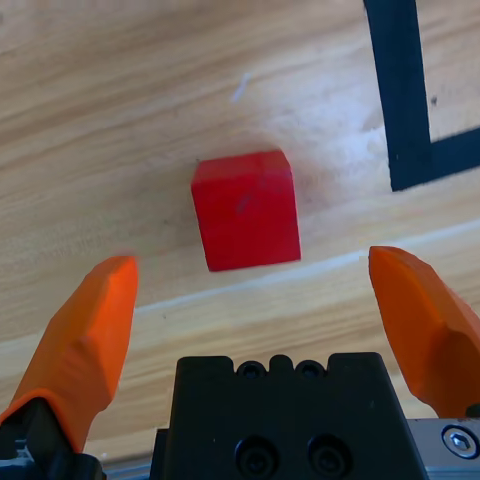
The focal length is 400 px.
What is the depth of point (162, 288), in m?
0.220
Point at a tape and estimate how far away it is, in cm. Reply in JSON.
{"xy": [406, 100], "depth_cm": 17.7}
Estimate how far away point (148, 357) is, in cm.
24.0
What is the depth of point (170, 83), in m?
0.176
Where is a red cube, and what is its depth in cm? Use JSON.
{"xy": [246, 210], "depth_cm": 15.7}
